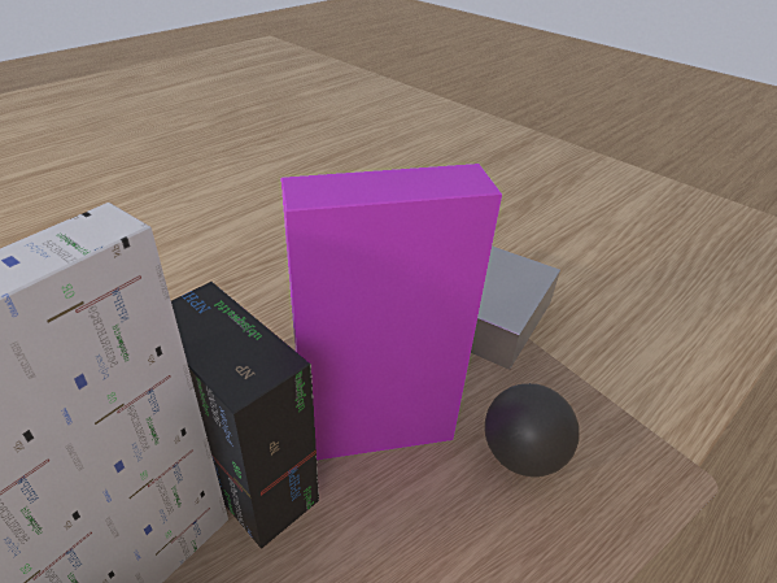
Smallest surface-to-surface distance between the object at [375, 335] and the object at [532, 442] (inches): 0.8in
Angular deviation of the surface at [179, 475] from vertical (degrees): 0 degrees
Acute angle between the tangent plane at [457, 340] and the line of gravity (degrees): 0 degrees
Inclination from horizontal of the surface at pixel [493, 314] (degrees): 1 degree
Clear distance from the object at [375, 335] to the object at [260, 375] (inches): 0.5in
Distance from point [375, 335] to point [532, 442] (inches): 5.2in
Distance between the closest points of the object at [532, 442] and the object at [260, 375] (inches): 5.0in
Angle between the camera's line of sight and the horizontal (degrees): 39 degrees
